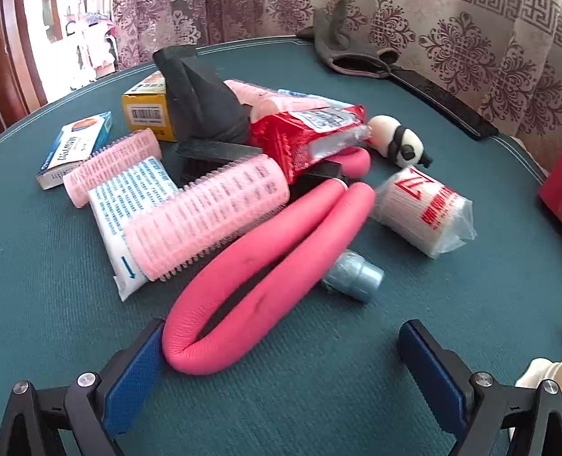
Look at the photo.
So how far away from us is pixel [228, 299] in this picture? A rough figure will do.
12 centimeters.
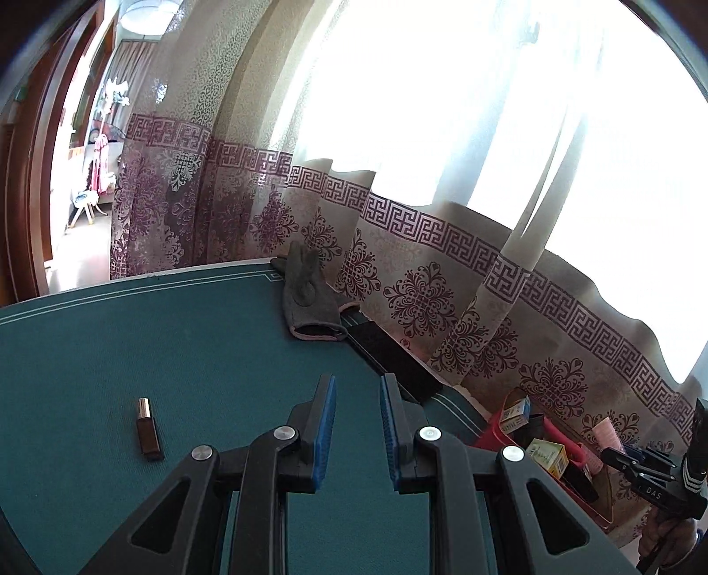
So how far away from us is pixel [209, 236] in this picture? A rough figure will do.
47 centimeters.
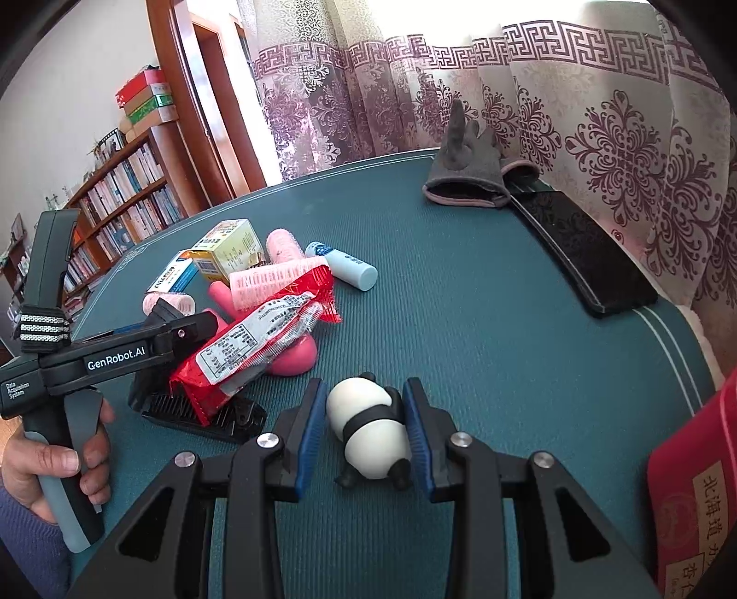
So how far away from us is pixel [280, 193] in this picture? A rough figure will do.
40 centimeters.
